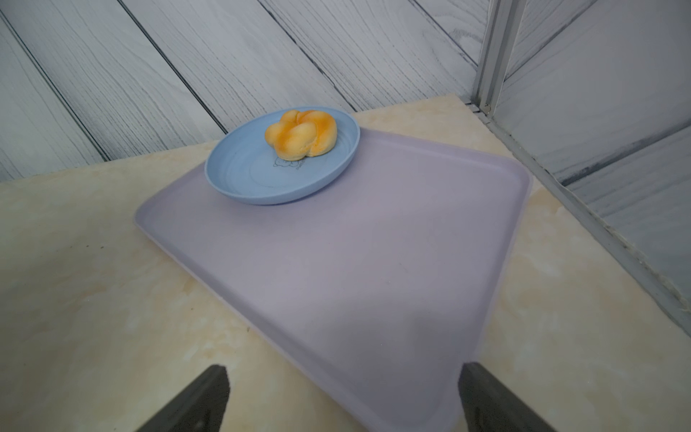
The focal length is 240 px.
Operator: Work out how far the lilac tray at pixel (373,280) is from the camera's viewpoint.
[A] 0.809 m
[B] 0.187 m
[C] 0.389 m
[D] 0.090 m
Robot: [B]
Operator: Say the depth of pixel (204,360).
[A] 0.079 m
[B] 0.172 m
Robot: [B]
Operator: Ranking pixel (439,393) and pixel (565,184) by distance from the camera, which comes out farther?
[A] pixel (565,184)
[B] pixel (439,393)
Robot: [A]
